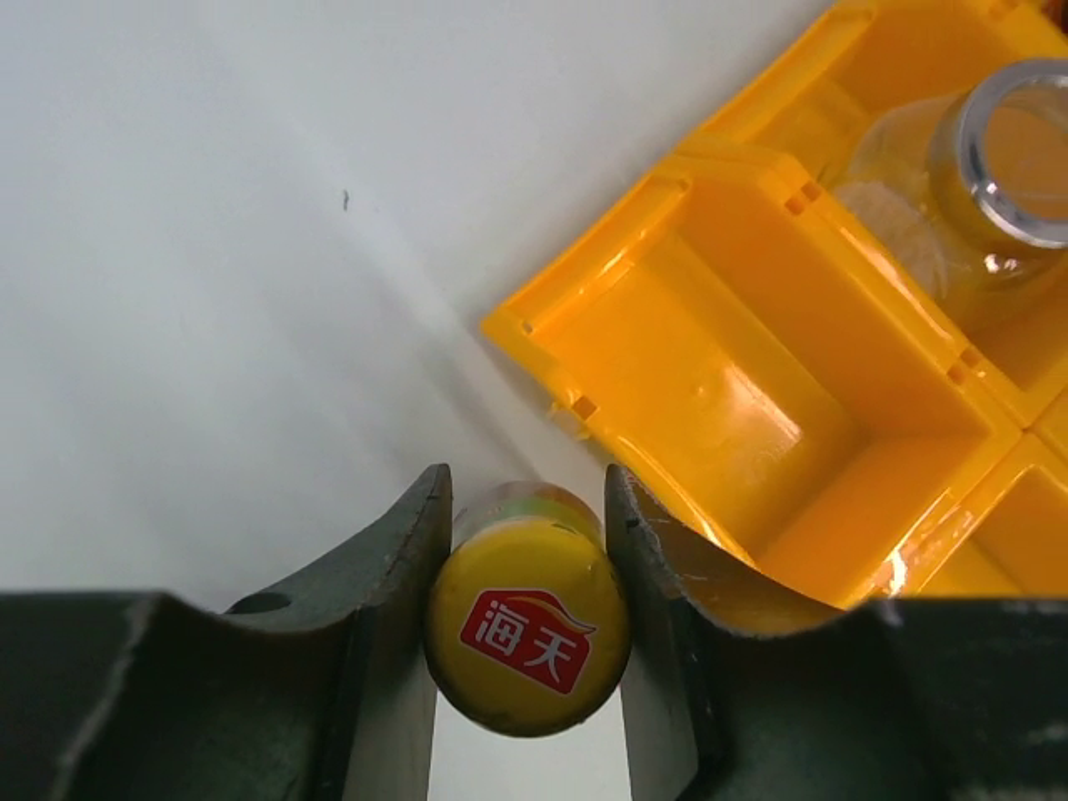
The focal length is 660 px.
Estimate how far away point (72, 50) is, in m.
0.32
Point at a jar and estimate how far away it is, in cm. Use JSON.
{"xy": [955, 179], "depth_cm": 22.6}
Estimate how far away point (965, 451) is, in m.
0.24
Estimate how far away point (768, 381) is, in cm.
31.9
